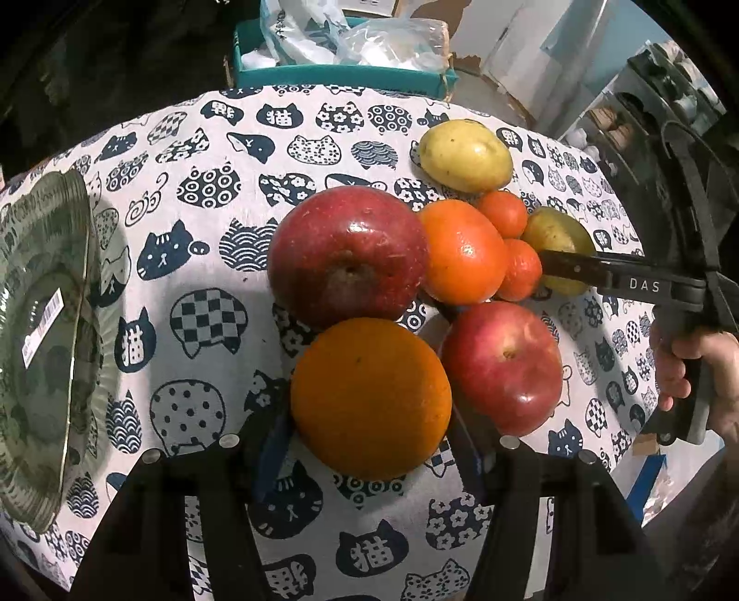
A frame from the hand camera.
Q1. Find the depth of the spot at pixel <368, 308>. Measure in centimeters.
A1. 11.4

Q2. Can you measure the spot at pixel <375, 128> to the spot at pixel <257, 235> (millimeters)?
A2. 149

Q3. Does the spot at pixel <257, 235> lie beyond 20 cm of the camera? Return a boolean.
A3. False

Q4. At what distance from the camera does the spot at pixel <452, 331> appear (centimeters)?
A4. 13.6

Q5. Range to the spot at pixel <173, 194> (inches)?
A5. 5.3

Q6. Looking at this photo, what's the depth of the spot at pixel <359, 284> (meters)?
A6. 0.107

